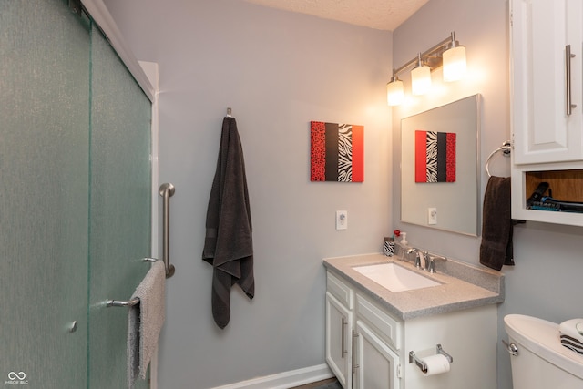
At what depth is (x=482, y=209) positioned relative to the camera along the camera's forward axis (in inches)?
50.5

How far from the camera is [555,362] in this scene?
787 mm

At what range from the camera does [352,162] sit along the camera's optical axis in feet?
5.94

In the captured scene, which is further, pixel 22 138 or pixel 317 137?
pixel 317 137

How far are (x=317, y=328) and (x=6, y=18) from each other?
197cm

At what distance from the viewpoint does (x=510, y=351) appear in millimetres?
944

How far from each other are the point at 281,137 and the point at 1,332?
4.75 ft

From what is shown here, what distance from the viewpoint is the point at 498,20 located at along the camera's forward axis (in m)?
1.19

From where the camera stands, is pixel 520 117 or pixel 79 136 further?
pixel 520 117

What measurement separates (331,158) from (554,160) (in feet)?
3.65

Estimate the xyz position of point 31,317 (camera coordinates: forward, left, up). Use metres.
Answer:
(0.55, 0.58, -0.27)

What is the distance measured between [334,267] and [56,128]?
146 cm

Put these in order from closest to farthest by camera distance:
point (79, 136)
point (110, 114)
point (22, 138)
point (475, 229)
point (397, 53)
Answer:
point (22, 138) → point (79, 136) → point (110, 114) → point (475, 229) → point (397, 53)

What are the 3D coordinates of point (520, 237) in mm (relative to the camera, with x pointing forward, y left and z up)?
(1117, -1035, -193)

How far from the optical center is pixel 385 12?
5.53 feet

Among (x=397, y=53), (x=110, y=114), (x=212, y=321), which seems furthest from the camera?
(x=397, y=53)

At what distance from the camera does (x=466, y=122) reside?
135 centimetres

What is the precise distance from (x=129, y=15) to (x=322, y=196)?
1587 mm

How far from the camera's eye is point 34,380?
1.81 feet

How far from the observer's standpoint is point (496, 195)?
113 centimetres

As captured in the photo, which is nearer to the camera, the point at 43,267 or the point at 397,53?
the point at 43,267

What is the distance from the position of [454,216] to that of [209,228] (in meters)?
1.44

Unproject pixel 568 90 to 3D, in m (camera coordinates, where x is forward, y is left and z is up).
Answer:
(0.81, -0.91, 0.34)
